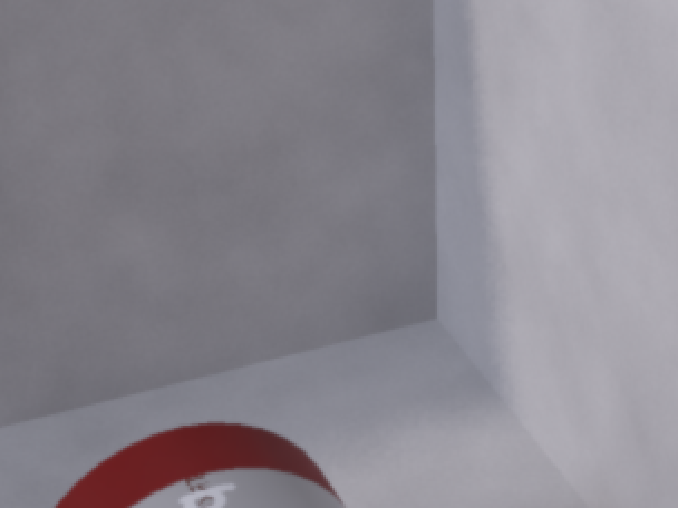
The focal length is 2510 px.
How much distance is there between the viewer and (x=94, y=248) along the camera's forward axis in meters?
0.529

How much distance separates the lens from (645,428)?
0.475 metres

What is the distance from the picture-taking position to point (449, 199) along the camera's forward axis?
548 mm

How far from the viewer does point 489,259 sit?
0.533 m

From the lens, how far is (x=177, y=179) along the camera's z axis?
528 millimetres

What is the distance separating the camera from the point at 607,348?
48.4cm
